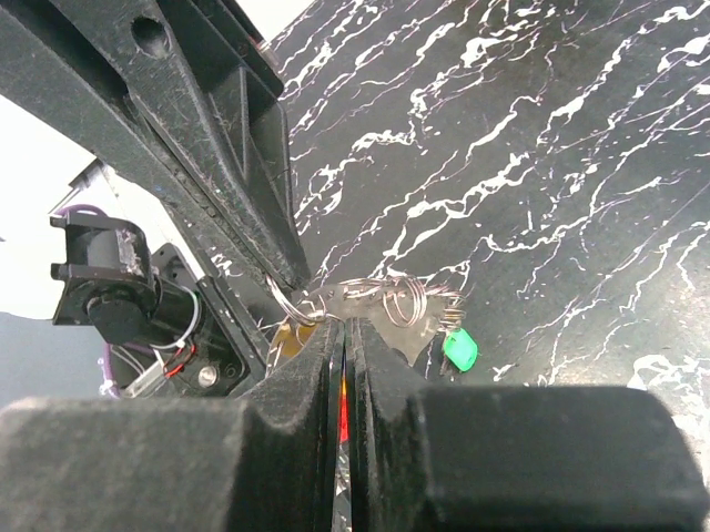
[INFO] the spot at pixel (x=38, y=63) depth value (cm): 10.5
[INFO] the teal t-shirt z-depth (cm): not in this picture
[INFO] 3D distance between the green key at (x=458, y=350) and the spot at pixel (x=7, y=229) (cm): 33.0
